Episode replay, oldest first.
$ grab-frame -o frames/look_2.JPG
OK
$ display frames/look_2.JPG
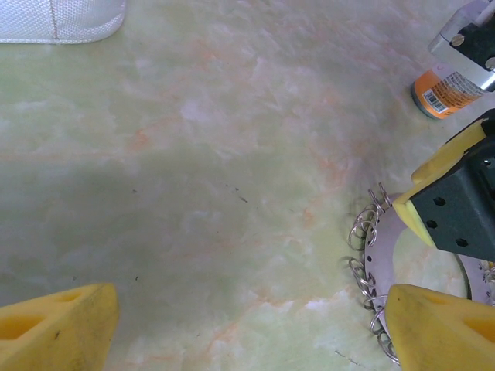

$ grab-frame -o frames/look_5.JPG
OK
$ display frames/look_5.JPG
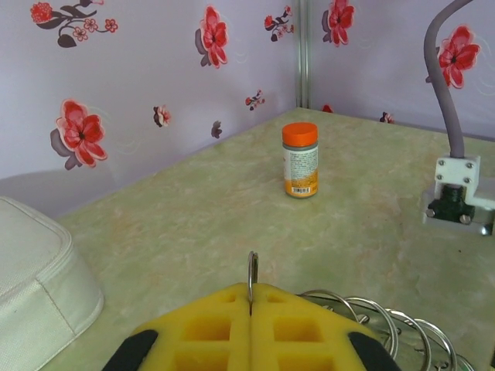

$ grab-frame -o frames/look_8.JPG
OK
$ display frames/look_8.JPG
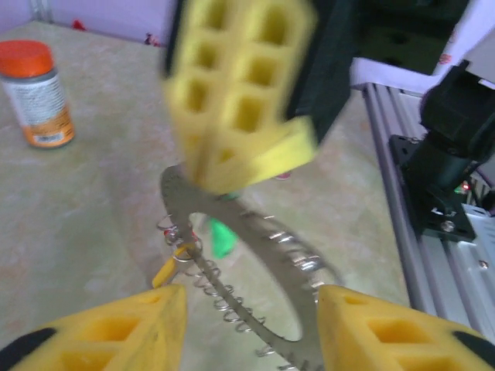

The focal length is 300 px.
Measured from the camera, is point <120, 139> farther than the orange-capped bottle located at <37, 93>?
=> yes
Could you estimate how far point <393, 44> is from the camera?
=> From the lens, point <393, 44> is about 11.0 centimeters away.
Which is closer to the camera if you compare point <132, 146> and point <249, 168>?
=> Between point <132, 146> and point <249, 168>, the one more in the foreground is point <249, 168>.
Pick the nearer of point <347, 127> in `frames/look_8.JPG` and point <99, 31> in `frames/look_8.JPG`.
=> Comparing point <347, 127> in `frames/look_8.JPG` with point <99, 31> in `frames/look_8.JPG`, the nearer to the camera is point <347, 127> in `frames/look_8.JPG`.
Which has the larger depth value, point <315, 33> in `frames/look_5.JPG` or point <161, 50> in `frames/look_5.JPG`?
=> Of point <315, 33> in `frames/look_5.JPG` and point <161, 50> in `frames/look_5.JPG`, the one sitting further away is point <315, 33> in `frames/look_5.JPG`.
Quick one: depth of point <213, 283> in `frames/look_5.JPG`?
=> The depth of point <213, 283> in `frames/look_5.JPG` is 35.4 centimeters.
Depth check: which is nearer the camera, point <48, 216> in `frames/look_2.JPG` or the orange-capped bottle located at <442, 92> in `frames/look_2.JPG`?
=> Of point <48, 216> in `frames/look_2.JPG` and the orange-capped bottle located at <442, 92> in `frames/look_2.JPG`, the one in front from the camera's view is point <48, 216> in `frames/look_2.JPG`.
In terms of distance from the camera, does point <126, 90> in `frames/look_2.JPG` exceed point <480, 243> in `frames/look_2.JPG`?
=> yes
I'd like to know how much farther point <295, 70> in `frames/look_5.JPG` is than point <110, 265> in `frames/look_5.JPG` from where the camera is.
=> Compared with point <110, 265> in `frames/look_5.JPG`, point <295, 70> in `frames/look_5.JPG` is farther from the lens by 45.4 centimeters.
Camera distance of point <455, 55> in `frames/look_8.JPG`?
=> The camera is separated from point <455, 55> in `frames/look_8.JPG` by 59.3 centimeters.
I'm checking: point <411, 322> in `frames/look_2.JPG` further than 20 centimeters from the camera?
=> no
